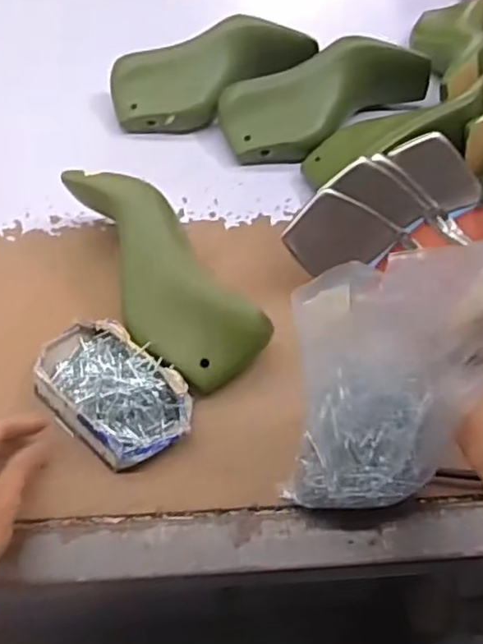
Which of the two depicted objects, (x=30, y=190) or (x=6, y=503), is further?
(x=30, y=190)

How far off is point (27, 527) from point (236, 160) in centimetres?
41.2

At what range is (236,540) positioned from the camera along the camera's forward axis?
1.401 feet

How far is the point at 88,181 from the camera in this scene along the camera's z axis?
53.9cm

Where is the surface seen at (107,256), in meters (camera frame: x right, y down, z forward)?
(-0.127, -0.062, 0.582)

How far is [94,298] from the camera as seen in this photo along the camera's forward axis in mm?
562

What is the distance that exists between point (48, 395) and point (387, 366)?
10.25 inches

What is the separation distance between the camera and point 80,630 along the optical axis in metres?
0.808

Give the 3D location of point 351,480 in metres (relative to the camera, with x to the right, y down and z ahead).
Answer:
(0.071, 0.102, 0.402)

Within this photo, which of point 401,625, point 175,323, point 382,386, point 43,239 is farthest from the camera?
point 401,625

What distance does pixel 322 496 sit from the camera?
0.413 meters

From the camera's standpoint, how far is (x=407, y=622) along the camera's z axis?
0.757 meters

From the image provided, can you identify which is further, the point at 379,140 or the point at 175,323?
the point at 379,140

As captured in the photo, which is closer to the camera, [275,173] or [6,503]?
[6,503]

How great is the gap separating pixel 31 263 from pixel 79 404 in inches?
7.46

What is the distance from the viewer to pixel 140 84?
2.198 feet

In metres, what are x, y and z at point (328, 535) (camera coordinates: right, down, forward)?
(0.060, 0.148, 0.432)

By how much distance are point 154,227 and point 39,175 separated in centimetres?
20.4

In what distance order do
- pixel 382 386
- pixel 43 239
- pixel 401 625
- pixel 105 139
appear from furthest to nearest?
1. pixel 401 625
2. pixel 105 139
3. pixel 43 239
4. pixel 382 386

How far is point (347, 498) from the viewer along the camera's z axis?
1.330 feet

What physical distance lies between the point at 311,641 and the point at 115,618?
25.7 centimetres

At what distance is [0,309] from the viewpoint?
56.0cm

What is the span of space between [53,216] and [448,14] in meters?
0.537
